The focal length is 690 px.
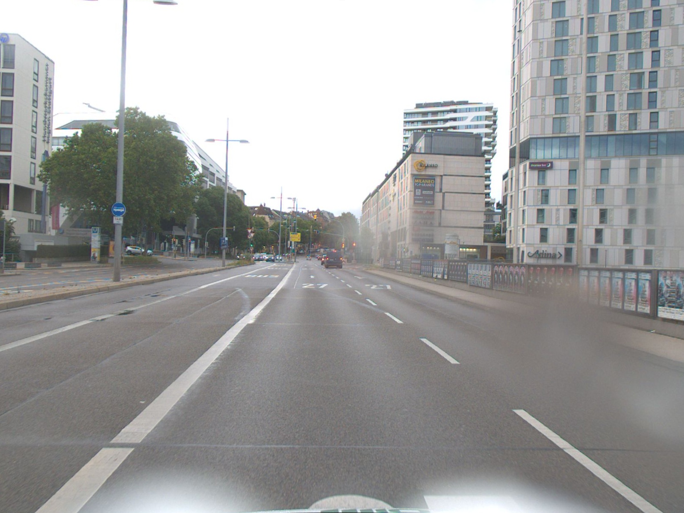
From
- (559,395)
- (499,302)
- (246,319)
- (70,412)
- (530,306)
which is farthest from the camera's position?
(499,302)

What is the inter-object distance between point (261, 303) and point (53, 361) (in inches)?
502

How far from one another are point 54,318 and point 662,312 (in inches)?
519

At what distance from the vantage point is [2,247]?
78.0 meters

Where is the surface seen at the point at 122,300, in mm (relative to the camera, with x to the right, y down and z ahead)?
(-7247, 1396, 22741)

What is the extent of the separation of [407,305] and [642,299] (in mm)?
9436

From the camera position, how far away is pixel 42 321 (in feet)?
50.7

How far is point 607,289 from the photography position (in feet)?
51.6

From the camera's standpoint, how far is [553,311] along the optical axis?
61.5 ft

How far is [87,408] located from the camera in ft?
22.4

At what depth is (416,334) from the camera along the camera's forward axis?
13.8 metres

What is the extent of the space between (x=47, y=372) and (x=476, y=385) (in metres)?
5.51

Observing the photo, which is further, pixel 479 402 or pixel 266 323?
pixel 266 323

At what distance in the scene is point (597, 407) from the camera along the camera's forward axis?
7354 mm

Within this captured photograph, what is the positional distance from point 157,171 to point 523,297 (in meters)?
60.1

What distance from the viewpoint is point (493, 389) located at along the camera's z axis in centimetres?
816

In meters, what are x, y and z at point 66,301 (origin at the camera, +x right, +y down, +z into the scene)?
(-8.79, 1.35, 21.95)

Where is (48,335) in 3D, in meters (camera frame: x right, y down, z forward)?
(-5.43, 1.40, 12.78)

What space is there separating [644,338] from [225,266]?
60.7m

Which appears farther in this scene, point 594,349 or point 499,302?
point 499,302

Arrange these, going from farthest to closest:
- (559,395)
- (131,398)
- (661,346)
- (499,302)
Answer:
(499,302) → (661,346) → (559,395) → (131,398)

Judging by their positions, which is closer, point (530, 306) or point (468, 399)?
point (468, 399)

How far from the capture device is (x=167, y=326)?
14.7m
